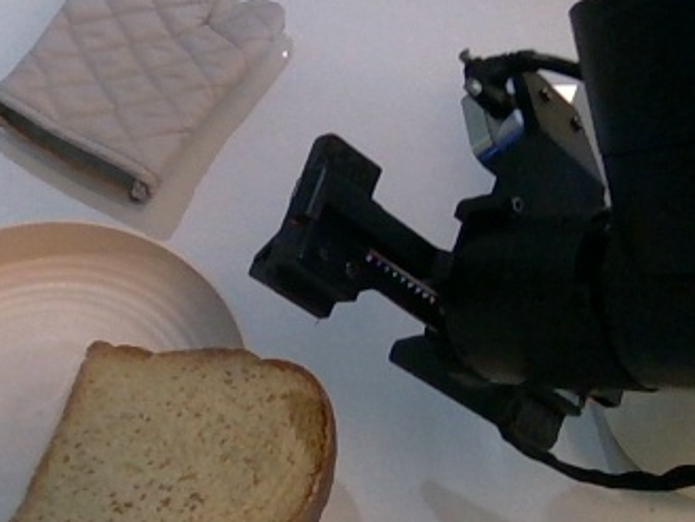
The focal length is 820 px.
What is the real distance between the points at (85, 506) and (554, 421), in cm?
21.0
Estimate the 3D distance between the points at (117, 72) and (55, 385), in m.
0.242
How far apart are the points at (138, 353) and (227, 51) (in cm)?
27.2
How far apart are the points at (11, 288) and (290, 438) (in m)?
0.203
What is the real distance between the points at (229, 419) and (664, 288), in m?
0.216
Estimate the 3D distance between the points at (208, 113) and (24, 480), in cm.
28.1
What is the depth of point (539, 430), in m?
0.345
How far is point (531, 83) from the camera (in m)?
0.316
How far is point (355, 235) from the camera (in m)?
0.279
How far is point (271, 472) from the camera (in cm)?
36.2
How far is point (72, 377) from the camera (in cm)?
44.0
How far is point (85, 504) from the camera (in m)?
0.380
